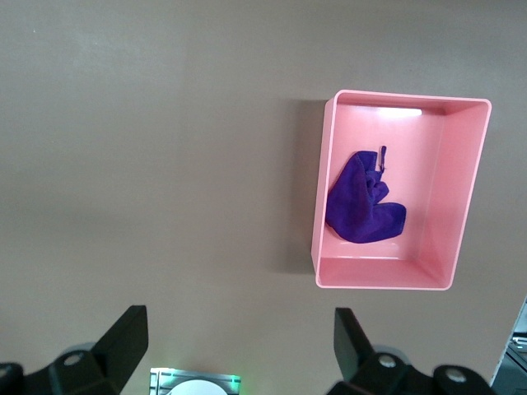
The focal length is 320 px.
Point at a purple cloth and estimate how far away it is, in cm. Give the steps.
Pixel: (362, 206)
Endpoints: (347, 160), (374, 241)
Size in pixels = sqrt((374 - 347)^2 + (241 - 160)^2) = 85 px
Actual size ≈ 16.1 cm
Distance = focal length * actual size / size in pixels = 320 * 16.1 / 85 = 60.6 cm
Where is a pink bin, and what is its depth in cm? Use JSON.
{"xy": [465, 189], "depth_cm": 52.1}
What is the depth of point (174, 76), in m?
0.538
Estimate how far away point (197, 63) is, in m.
0.535
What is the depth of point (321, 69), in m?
0.547
